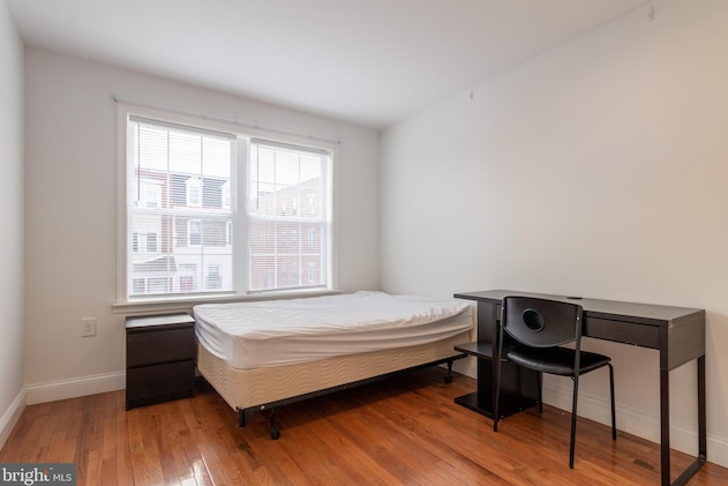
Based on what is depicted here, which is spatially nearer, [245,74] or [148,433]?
[148,433]

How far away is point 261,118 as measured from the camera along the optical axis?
351cm

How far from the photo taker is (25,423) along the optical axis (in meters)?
2.28

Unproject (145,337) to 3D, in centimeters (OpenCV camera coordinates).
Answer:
(-146, 63, 251)

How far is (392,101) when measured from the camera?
3.50 meters

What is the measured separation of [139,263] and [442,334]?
246cm

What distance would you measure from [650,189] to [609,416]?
4.52ft

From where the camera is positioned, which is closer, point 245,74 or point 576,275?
point 576,275

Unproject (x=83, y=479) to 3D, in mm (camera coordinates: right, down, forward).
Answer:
(-1283, 1083, 1718)

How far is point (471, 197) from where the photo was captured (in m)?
3.20

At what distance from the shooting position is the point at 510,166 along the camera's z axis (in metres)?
2.89

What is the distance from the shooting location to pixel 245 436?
2.13 meters

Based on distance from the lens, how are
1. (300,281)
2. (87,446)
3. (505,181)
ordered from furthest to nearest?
(300,281)
(505,181)
(87,446)

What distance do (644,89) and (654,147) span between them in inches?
13.7

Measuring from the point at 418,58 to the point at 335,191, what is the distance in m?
1.65

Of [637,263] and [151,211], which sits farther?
[151,211]

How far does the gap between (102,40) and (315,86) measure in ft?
4.91

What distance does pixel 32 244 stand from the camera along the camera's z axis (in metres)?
2.59

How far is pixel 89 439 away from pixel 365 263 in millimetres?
2746

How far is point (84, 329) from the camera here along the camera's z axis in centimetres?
275

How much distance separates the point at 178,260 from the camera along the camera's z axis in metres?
3.15

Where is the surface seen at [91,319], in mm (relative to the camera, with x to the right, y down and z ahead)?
(-2011, 563, 2771)

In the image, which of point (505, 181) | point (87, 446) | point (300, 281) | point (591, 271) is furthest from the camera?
point (300, 281)
